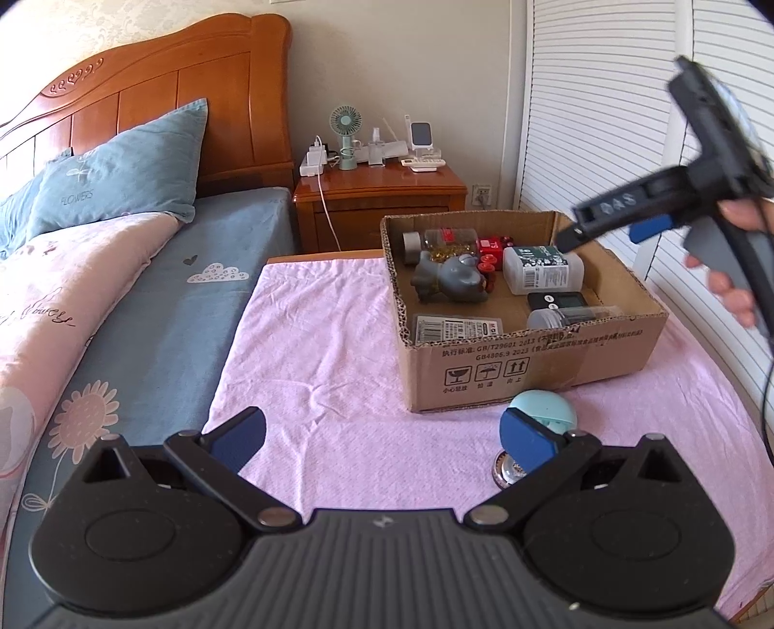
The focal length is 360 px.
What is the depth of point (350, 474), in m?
0.247
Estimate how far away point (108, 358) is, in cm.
45.0
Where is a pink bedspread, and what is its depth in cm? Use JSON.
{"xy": [313, 352], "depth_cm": 34.7}
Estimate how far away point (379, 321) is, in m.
0.380
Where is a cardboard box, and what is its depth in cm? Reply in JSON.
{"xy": [517, 361], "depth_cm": 25.8}
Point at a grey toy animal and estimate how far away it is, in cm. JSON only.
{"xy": [455, 278], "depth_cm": 33.7}
